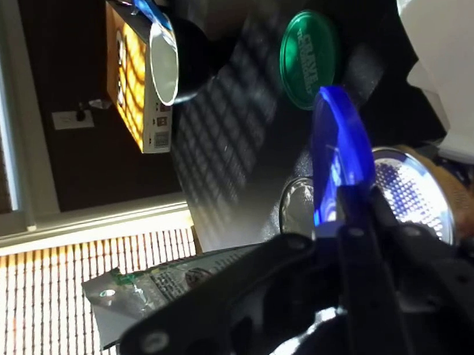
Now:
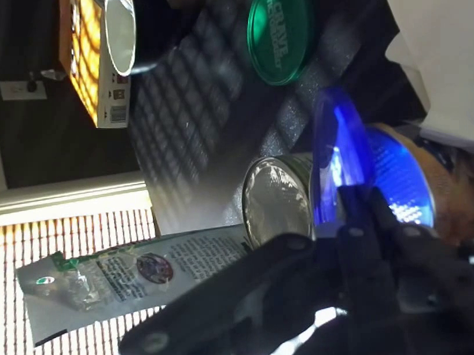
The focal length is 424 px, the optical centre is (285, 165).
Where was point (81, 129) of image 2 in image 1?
[127, 154]
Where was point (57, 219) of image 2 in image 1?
[105, 240]
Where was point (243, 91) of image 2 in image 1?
[277, 114]
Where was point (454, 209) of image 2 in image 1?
[472, 222]
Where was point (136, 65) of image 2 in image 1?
[178, 95]
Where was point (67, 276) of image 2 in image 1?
[125, 289]
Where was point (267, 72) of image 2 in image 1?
[299, 98]
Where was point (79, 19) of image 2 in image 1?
[125, 54]
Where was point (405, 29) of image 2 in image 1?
[423, 56]
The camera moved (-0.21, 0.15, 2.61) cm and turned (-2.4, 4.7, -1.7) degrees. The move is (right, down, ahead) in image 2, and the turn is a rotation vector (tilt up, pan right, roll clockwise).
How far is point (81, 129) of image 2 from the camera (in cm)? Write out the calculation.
Match in image 1: (127, 154)
Lens distortion: small
Without the rotation = (127, 154) rotated by (2.4, -4.7, 1.7) degrees = (86, 130)
Shift in x = 86 - 81 = 5 px, too small to triangulate
Depth by eye ~ 130.4 cm
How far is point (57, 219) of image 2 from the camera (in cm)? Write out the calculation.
Match in image 1: (105, 240)
Lens distortion: small
Without the rotation = (105, 240) rotated by (2.4, -4.7, 1.7) degrees = (62, 218)
Shift in x = 62 - 57 = 5 px, too small to triangulate
Depth by eye ~ 117.7 cm
